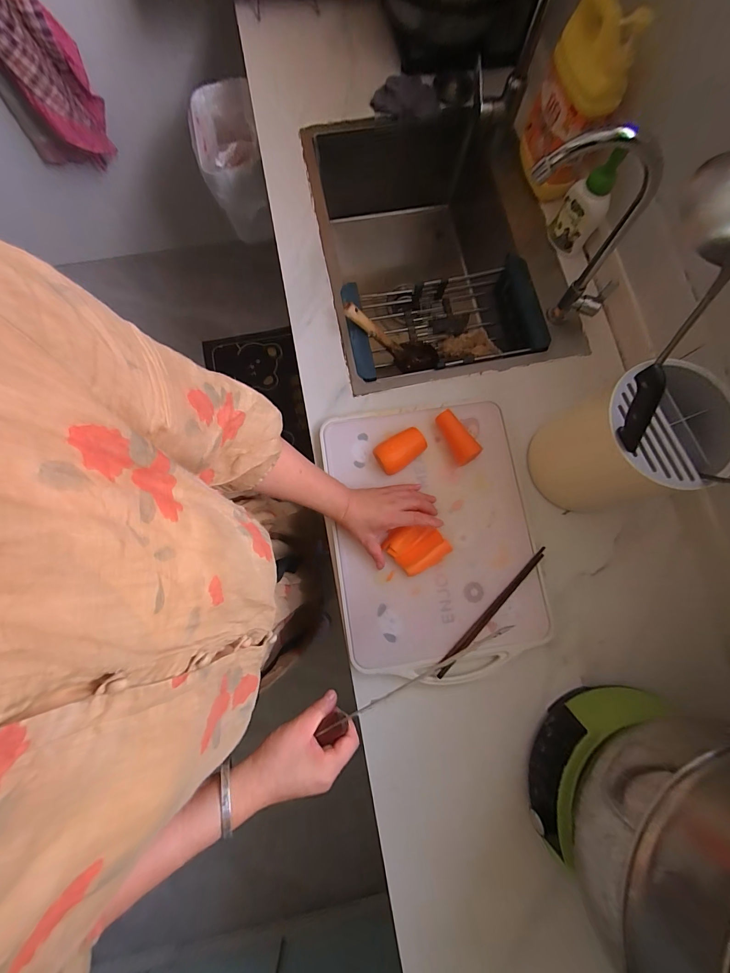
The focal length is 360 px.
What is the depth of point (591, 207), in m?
0.599
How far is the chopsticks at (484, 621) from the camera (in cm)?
54.8
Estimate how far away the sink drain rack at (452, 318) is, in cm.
71.6
